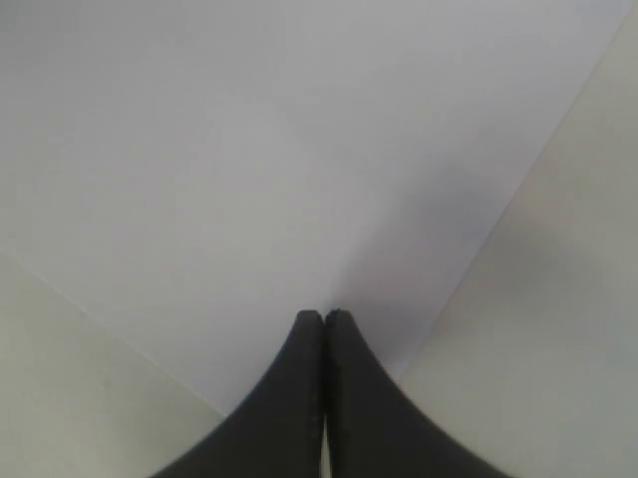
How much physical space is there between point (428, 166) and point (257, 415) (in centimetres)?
9.0

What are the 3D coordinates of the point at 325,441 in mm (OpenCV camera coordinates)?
(2, 46, 101)

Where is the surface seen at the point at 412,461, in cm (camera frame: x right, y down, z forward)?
(1.2, 3.1, 6.2)

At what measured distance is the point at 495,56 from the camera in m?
0.148

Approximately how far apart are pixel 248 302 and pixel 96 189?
0.056 metres

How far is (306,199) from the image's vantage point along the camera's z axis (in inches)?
5.53

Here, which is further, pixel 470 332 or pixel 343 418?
pixel 470 332

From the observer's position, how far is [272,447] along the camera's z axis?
65mm

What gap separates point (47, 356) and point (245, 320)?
0.176ft

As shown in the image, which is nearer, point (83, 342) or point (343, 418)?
point (343, 418)

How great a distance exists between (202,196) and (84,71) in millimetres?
58

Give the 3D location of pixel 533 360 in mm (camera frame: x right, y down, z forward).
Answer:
(55, 37, 127)

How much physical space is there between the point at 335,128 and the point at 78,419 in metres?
0.105

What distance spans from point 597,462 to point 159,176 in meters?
0.137

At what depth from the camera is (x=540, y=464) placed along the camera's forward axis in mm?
120

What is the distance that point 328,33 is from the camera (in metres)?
0.154

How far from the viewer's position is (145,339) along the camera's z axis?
133 millimetres

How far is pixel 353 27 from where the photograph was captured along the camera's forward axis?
15.3 cm

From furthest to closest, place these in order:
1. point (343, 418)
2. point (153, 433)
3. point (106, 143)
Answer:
point (106, 143) → point (153, 433) → point (343, 418)

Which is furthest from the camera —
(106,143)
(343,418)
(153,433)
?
(106,143)

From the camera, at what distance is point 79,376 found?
0.429 ft

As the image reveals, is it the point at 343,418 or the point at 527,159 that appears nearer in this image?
the point at 343,418

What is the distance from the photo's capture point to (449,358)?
0.128 m
